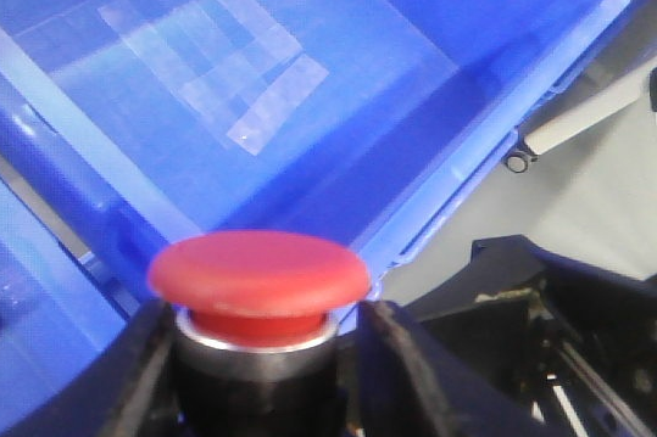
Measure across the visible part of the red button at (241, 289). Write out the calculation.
Physical span ≈ 3.3 cm
Endpoints: (154, 289), (368, 289)
Span in the image = 368 - 154 = 214 px
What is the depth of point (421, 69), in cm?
59.1
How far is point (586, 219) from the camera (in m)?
1.57
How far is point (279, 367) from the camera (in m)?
0.08
